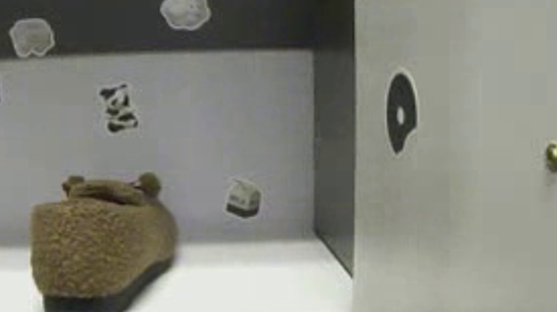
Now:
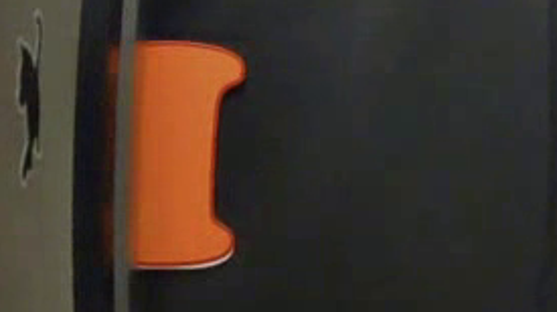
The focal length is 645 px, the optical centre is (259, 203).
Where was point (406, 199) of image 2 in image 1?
hidden
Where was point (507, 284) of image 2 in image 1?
out of view
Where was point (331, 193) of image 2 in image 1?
hidden
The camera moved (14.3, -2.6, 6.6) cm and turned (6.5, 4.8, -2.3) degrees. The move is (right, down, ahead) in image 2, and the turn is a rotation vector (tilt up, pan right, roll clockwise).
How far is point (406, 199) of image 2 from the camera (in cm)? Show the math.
In image 1: hidden, so can't triangulate
Depth by eye ≈ 88.8 cm
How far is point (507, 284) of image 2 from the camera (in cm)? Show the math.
In image 1: out of view, so can't triangulate
Depth by eye ≈ 91.0 cm
